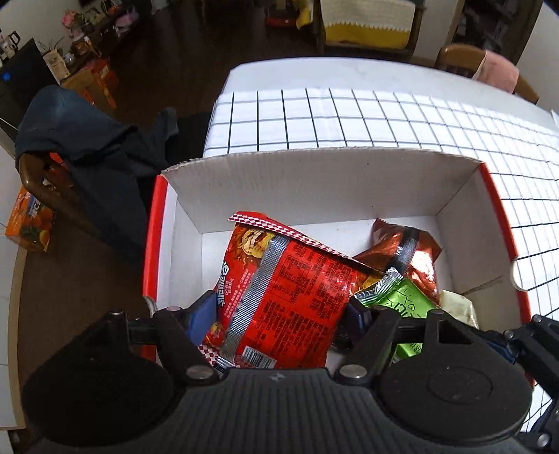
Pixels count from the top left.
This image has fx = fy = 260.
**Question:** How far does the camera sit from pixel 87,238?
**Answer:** about 1.122 m

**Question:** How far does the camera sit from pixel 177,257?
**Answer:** about 0.216 m

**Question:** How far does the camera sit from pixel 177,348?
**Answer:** about 0.070 m

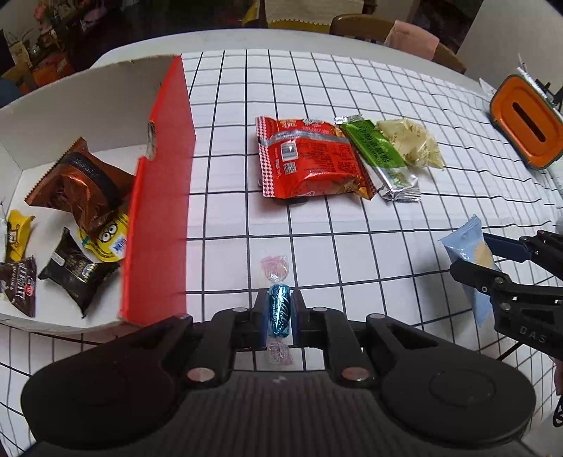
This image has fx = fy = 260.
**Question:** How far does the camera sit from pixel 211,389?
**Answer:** about 0.054 m

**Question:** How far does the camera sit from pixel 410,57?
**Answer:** about 0.460 m

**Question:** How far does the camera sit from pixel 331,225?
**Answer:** about 0.242 m

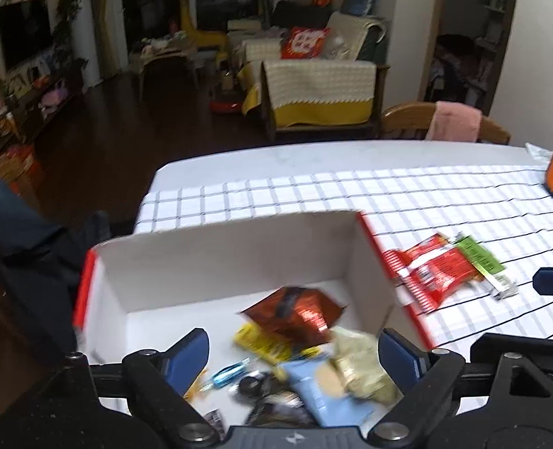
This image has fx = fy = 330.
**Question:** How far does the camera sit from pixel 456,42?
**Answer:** about 3.000 m

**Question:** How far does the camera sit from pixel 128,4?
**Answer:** about 3.611 m

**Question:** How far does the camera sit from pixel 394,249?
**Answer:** about 0.443 m

